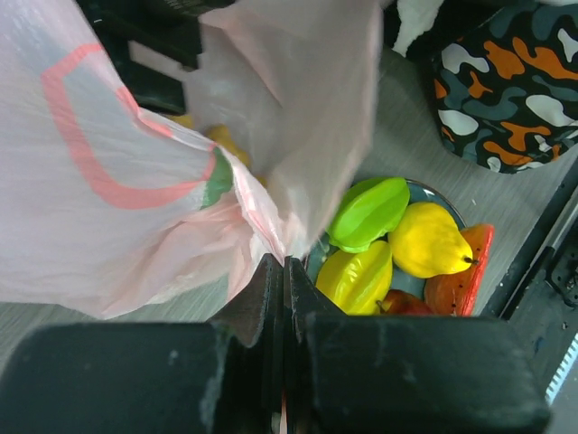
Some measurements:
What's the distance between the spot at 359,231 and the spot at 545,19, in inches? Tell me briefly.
The straight-line distance between the spot at 359,231 and the spot at 545,19 is 8.0 inches.
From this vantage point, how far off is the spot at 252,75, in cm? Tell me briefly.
From the viewpoint of this photo, the spot at 252,75 is 35.1 centimetres away.
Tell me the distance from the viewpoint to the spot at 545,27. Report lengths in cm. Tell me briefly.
The range from the camera to the spot at 545,27 is 24.7 centimetres.
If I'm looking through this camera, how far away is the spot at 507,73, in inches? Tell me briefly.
Seen from the camera, the spot at 507,73 lies at a depth of 11.7 inches.
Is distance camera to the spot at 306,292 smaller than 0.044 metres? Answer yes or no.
No
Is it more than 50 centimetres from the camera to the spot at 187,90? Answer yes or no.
No
